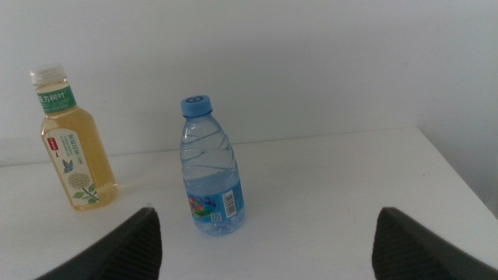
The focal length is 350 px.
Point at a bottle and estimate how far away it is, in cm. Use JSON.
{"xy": [70, 133], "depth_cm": 46.5}
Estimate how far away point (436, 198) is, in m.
0.433
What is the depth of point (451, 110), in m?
0.600
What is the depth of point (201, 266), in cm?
37.6
